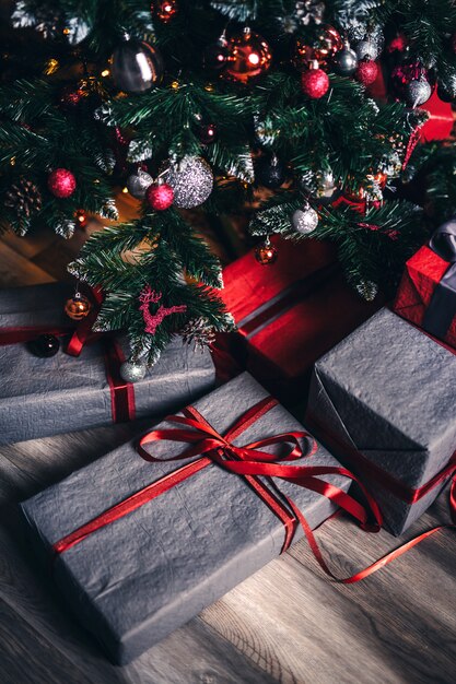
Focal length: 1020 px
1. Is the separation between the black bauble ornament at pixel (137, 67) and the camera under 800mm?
No.
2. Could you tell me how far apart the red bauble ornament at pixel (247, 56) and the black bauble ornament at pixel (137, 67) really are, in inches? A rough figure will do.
Roughly 5in.
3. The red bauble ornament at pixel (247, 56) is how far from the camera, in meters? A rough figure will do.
Looks like 1.22m.
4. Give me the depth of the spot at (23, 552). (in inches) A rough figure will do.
The camera is 52in from the spot at (23, 552).
